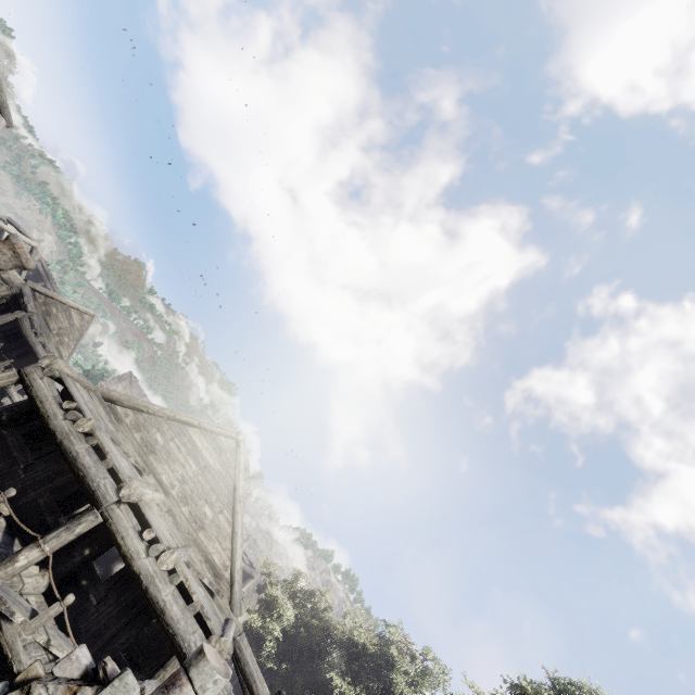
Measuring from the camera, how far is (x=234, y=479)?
1190cm

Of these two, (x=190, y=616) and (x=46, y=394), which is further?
(x=46, y=394)

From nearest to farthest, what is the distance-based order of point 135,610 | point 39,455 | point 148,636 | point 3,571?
point 3,571 < point 135,610 < point 39,455 < point 148,636

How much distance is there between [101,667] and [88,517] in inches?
134

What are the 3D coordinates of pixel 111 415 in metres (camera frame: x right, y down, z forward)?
(-7.82, 2.25, 11.50)

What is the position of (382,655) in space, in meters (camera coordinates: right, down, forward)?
(1.72, 14.99, 16.92)

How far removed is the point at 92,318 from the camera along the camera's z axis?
26.2m

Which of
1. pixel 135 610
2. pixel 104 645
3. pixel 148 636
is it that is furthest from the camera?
pixel 148 636

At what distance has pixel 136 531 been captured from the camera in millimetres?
8469

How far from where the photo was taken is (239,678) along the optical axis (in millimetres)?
10852

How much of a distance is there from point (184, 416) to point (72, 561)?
15.8ft

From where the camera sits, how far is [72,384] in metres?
10.1

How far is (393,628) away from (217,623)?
12169mm

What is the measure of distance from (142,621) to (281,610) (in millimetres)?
11062

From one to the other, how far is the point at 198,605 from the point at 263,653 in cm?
1320

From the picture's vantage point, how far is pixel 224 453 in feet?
40.3

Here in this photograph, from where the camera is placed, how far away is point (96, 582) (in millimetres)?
9062

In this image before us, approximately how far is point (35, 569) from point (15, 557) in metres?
1.78

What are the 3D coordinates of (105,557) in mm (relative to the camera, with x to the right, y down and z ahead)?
(-14015, 12188, 20156)

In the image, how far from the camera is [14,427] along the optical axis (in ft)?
33.4

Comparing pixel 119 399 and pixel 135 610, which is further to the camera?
pixel 119 399

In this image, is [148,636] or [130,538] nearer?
[130,538]

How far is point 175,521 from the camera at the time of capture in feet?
34.7
